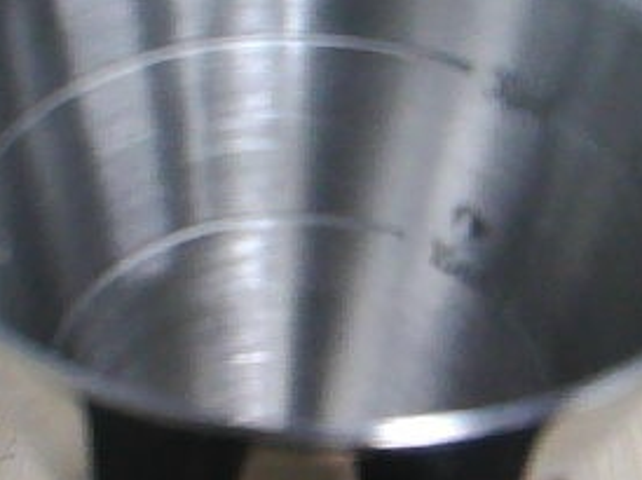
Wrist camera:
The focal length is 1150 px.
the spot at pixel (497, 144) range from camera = 0.083 metres
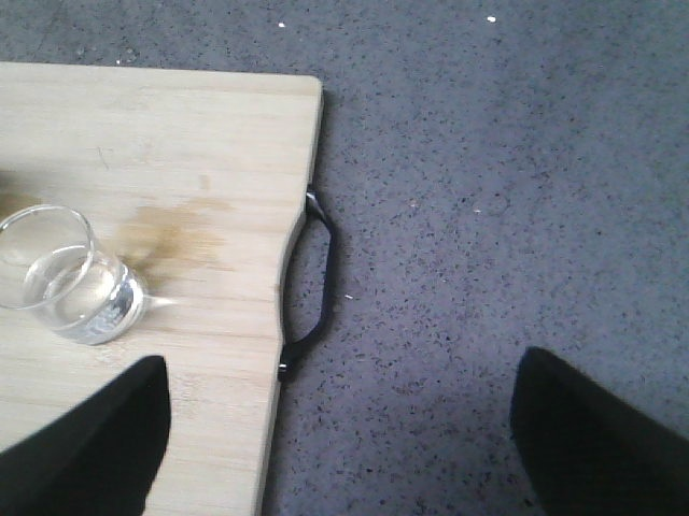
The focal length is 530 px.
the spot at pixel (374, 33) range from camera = 0.384 metres
